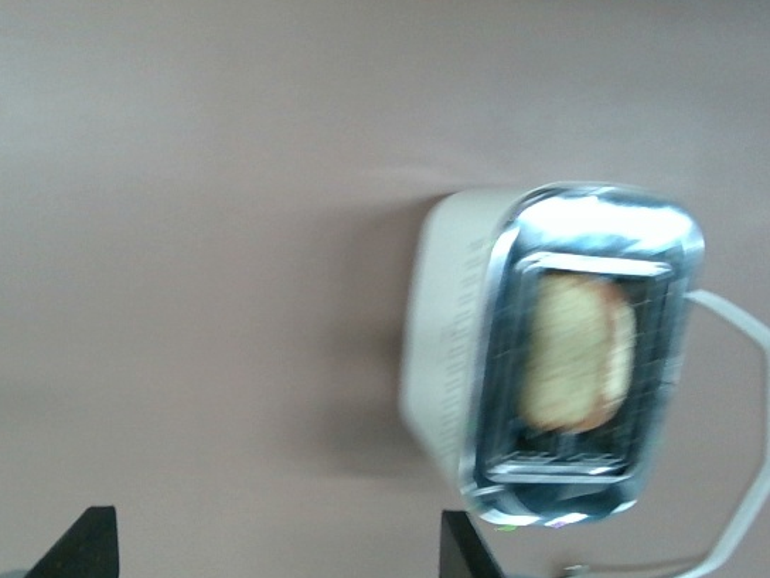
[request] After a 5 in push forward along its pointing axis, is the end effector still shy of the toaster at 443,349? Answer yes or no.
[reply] Yes.
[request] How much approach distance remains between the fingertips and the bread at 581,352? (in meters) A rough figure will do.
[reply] That'd be 0.22 m.
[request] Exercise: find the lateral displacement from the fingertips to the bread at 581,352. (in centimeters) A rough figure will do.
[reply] Probably 19 cm to the right.
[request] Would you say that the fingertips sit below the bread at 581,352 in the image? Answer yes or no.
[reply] Yes.
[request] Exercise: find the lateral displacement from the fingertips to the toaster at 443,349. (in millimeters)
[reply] 113 mm to the right or so.
